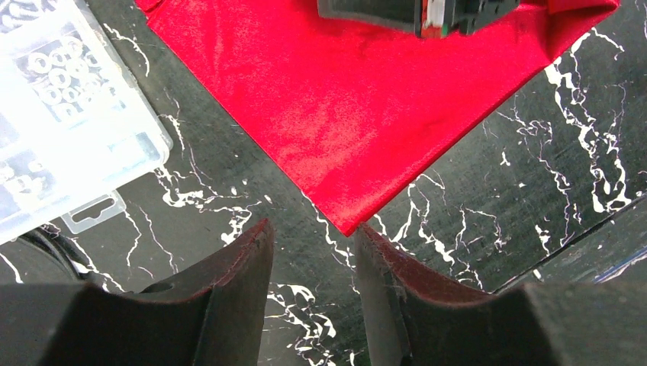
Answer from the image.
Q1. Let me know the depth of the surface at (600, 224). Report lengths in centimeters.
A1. 34.9 cm

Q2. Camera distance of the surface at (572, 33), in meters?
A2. 0.245 m

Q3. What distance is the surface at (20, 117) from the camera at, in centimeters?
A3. 20.3 cm

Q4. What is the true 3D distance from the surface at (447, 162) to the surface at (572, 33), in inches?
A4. 5.1 in

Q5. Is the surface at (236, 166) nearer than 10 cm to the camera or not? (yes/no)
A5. no

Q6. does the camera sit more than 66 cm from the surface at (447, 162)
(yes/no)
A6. no

